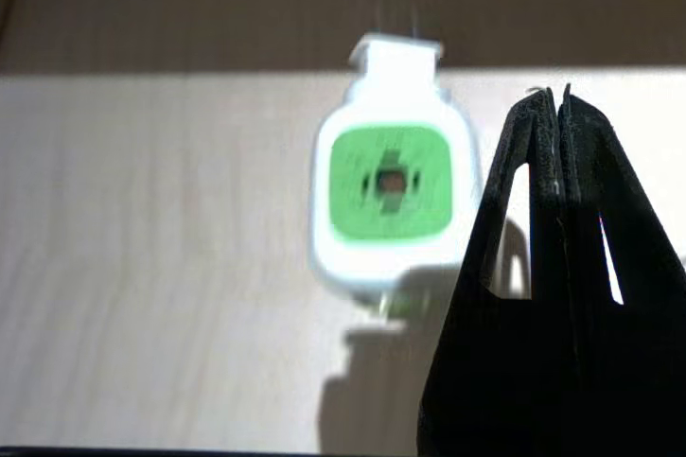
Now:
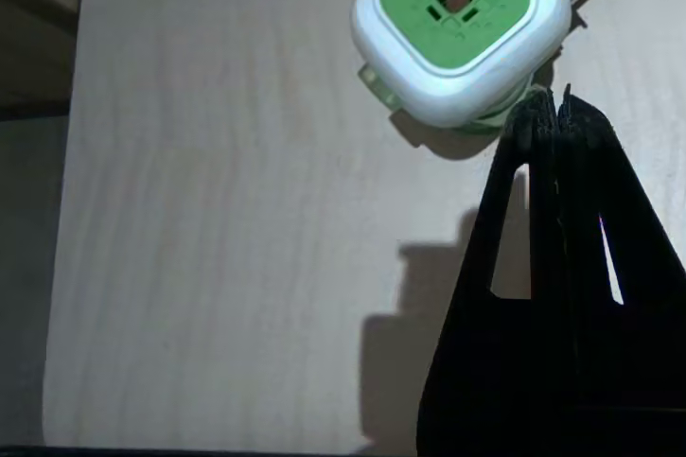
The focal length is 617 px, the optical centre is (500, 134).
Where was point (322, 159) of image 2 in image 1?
[217, 276]
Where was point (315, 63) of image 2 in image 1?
[220, 177]
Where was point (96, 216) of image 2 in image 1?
out of view
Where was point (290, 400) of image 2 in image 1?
out of view
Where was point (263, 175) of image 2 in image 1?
[153, 291]
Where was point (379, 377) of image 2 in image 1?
out of view
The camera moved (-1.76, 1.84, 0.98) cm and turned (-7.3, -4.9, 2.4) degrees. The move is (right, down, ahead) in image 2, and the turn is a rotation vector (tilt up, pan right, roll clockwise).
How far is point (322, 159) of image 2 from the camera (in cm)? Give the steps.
Match in image 1: (217, 276)
Lens distortion: small
Without the rotation = (217, 276) rotated by (7.3, 4.9, -2.4) degrees = (288, 202)
Shift in y = 202 - 159 = 43 px
Pixels from centre = 202 - 134 = 68 px
Depth = (focal length * move down - pixels from centre * move ahead) / shift = (617 * 1.84 - 68 * 0.98) / 43 = (1135.28 - 66.64) / 43 = 1068.64 / 43 = 24.9 cm
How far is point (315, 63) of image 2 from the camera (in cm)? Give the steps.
Match in image 1: (220, 177)
Lens distortion: small
Without the rotation = (220, 177) rotated by (7.3, 4.9, -2.4) degrees = (282, 108)
Shift in y = 108 - 63 = 45 px
Pixels from centre = 108 - 134 = -26 px
Depth = (focal length * move down - pixels from centre * move ahead) / shift = (617 * 1.84 - (-26) * 0.98) / 45 = (1135.28 - (-25.48)) / 45 = 1160.76 / 45 = 25.8 cm
